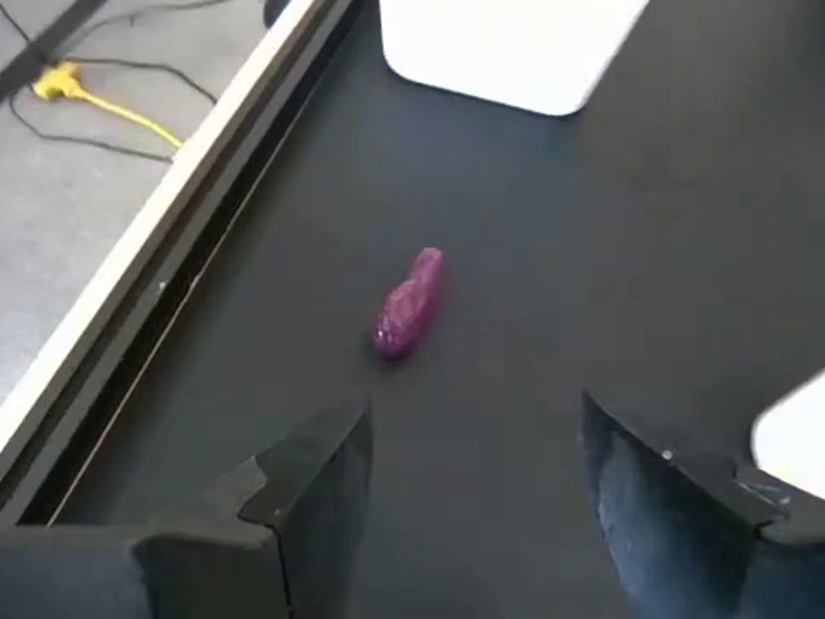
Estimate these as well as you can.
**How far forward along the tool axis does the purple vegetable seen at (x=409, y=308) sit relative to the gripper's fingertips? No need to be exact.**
approx. 13 centimeters

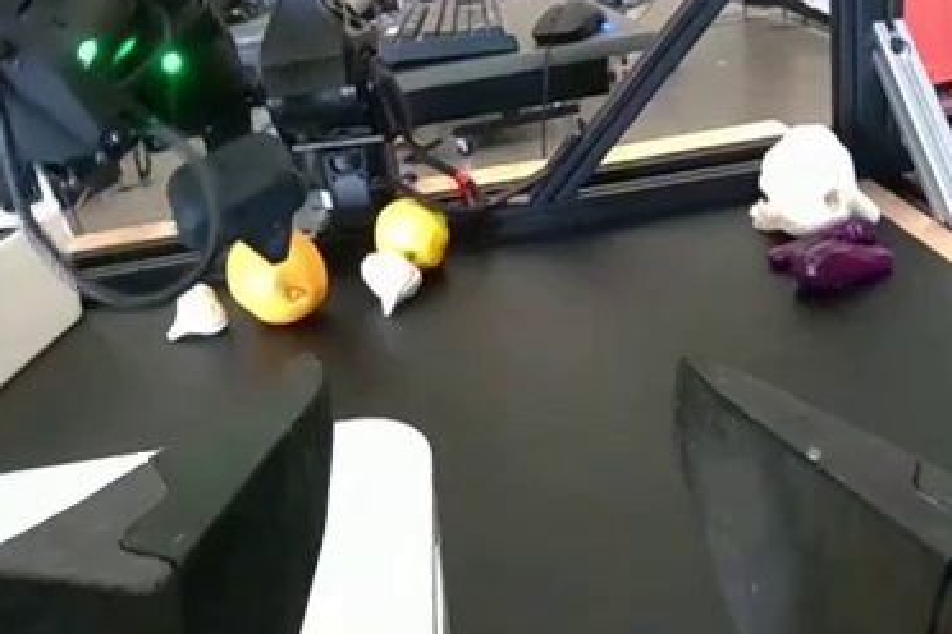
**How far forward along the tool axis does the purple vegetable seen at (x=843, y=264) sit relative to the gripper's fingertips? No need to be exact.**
approx. 31 centimeters

